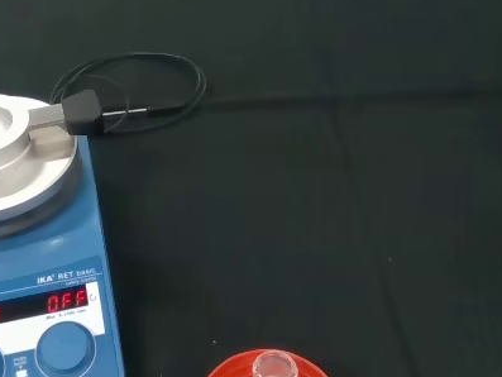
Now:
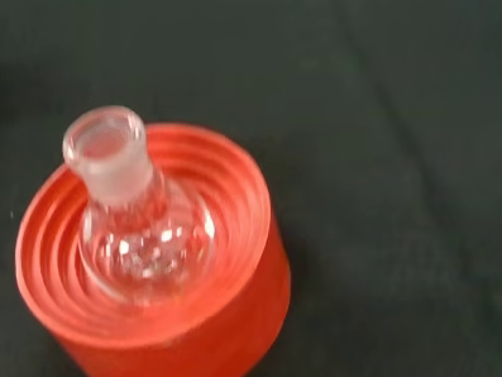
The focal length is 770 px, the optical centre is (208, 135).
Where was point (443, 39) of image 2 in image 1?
[447, 322]
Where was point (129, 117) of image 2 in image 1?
[290, 361]
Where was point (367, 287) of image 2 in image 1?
out of view
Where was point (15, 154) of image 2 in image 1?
[164, 332]
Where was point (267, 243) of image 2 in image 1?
out of view
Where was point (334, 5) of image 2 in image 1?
[381, 277]
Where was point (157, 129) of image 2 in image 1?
[280, 354]
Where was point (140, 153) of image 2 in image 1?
out of view
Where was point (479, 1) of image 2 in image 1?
[473, 301]
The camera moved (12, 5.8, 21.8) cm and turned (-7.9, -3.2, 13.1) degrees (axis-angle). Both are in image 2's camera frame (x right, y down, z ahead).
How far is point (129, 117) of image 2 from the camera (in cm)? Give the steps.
Match in image 1: (290, 361)
Lens distortion: small
Without the rotation = (290, 361) rotated by (7.9, 3.2, -13.1) degrees = (367, 223)
Parallax in x = 367 - 129 = 238 px
Pixels from centre = 367 - 208 = 159 px
Depth = (focal length * move right - pixels from centre * move ahead) / parallax = (770 * 12 - 159 * 21.8) / 238 = (9240 - 3466.2) / 238 = 5773.8 / 238 = 24.3 cm
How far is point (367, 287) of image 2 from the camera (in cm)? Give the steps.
Match in image 1: out of view, so can't triangulate
Estimated depth ~ 29.5 cm
